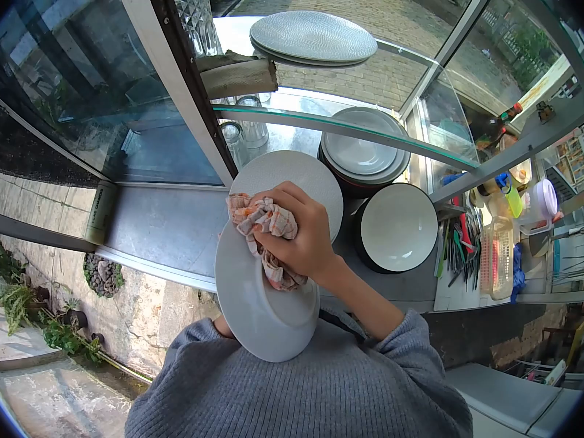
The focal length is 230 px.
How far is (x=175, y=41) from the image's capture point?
126 mm

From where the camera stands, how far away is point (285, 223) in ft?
0.670

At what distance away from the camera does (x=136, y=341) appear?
1.418 meters

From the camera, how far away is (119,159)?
0.510 meters

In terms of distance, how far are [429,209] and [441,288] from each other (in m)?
0.255

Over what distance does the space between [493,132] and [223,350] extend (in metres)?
0.880

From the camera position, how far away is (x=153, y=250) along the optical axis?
479mm

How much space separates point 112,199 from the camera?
0.479m

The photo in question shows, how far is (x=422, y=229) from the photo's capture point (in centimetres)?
41.9

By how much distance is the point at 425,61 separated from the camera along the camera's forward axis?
38.8cm

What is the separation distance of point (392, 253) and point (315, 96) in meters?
0.495

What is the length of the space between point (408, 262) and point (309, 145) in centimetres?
37.1

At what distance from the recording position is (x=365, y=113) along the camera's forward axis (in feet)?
1.327

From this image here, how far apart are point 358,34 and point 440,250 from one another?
54.8 centimetres

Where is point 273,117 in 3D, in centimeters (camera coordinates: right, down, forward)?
(-2.5, -13.3, 27.5)

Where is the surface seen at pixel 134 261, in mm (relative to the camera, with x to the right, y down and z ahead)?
(-404, 114, 469)

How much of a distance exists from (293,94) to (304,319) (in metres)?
0.592

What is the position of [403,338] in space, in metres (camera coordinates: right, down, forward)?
(0.164, 0.177, 0.268)
